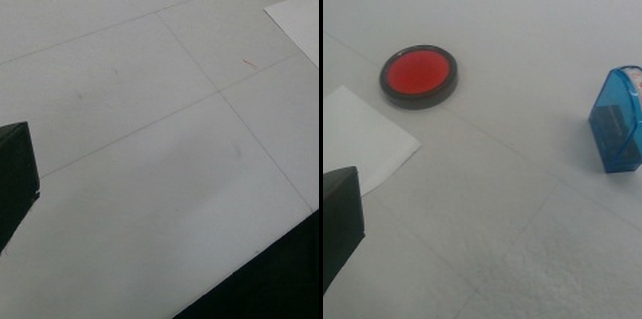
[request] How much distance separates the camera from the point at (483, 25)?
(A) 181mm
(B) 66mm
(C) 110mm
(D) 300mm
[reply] (D) 300mm
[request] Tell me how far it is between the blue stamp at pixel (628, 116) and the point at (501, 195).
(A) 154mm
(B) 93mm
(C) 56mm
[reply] (B) 93mm
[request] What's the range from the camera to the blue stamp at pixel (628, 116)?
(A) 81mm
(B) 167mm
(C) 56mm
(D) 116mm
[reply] (B) 167mm
